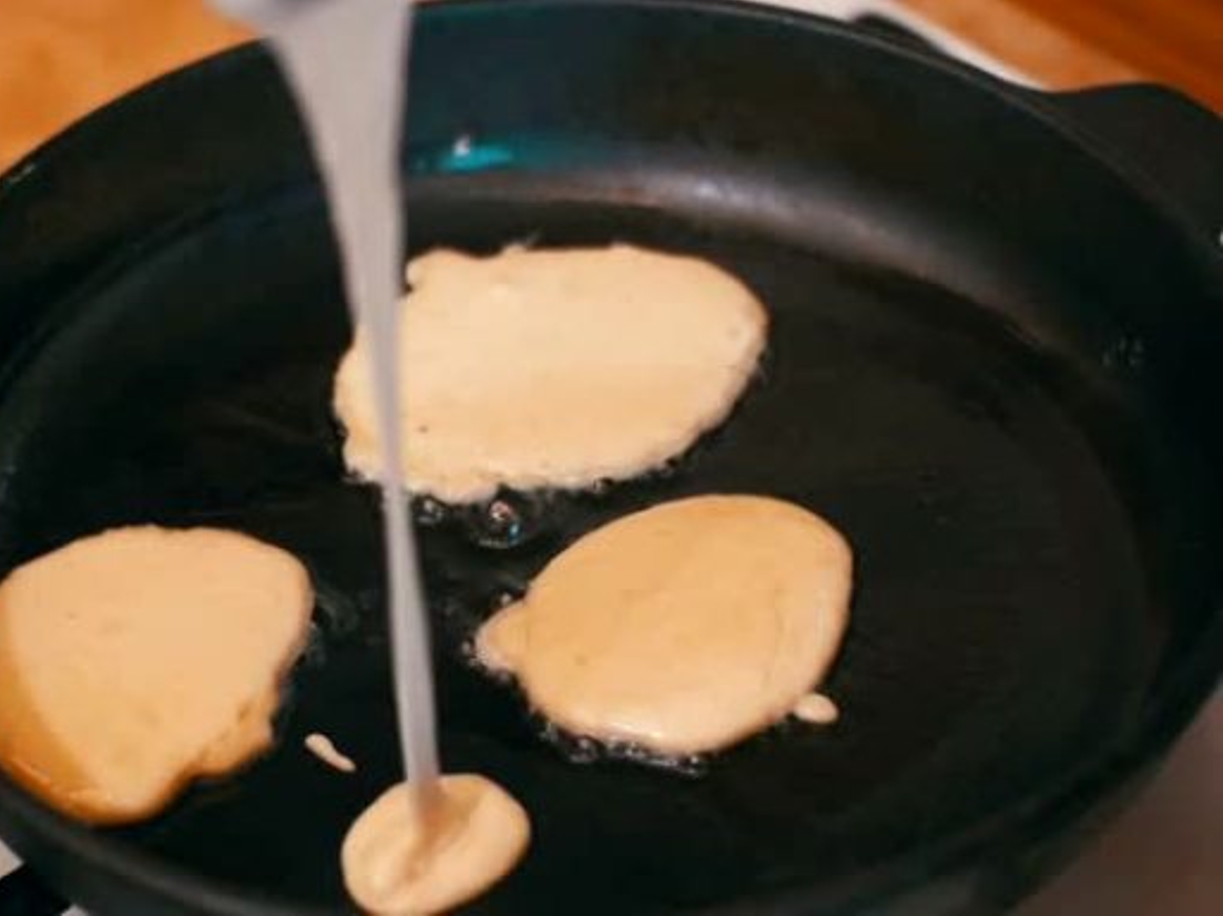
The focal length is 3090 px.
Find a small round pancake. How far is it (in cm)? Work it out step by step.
Location: (554, 366)
Opposite edges: (334, 409), (764, 327)
Size in the image = sqrt((764 - 334)^2 + (409 - 327)^2) = 438 px
Real size ≈ 9.0 cm
Distance from the camera = focal length * real size / size in the image = 3090 * 9.0 / 438 = 63.5 cm
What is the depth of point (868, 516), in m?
0.601
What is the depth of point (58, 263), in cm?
65.9
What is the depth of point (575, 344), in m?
0.641
